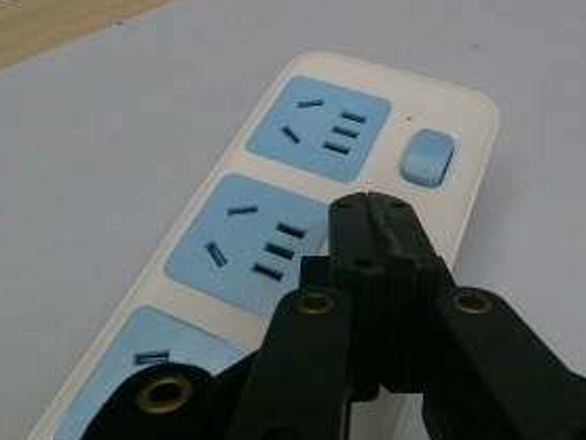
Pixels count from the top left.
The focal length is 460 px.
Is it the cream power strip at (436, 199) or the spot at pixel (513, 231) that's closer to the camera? the cream power strip at (436, 199)
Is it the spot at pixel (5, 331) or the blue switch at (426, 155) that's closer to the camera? the blue switch at (426, 155)
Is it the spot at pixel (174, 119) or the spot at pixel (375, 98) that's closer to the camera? the spot at pixel (375, 98)
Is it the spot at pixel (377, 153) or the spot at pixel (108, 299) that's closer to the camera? the spot at pixel (377, 153)
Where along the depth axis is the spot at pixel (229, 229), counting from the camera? 12.0 centimeters
